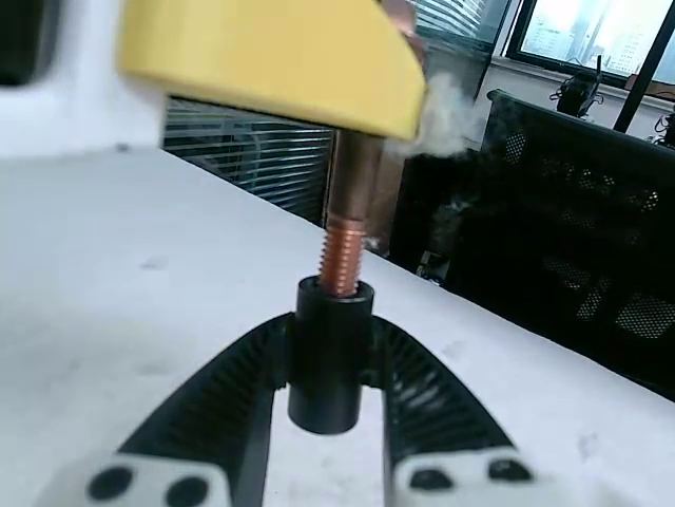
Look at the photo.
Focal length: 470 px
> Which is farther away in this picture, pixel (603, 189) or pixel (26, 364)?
Between pixel (26, 364) and pixel (603, 189), the one that lies farther from the camera is pixel (603, 189).
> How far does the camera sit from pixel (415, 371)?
The camera depth at pixel (415, 371) is 0.099 m.
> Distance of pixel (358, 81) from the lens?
Pixel (358, 81) appears at a camera distance of 0.073 m.
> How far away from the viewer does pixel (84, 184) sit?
Pixel (84, 184) has a depth from the camera of 0.474 m.
